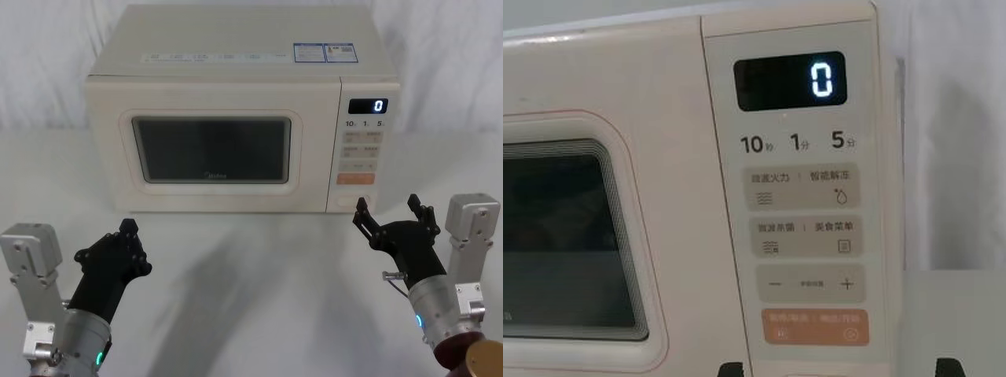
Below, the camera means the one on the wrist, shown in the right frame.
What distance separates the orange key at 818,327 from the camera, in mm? 261 mm
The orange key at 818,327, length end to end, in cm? 5.7 cm
